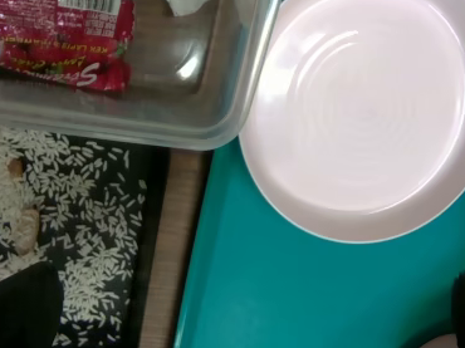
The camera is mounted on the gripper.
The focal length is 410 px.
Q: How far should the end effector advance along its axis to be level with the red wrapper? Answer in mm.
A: Something like 159 mm.
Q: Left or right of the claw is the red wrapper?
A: From what I can see, left.
